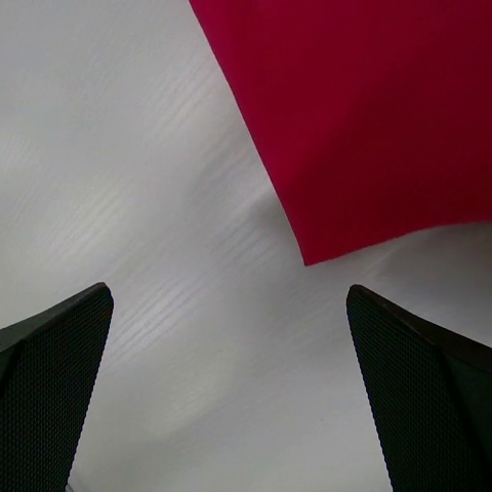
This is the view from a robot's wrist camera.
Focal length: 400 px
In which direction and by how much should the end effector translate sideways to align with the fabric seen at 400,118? right 2.4 inches
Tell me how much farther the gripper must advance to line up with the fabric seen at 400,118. approximately 1.8 inches
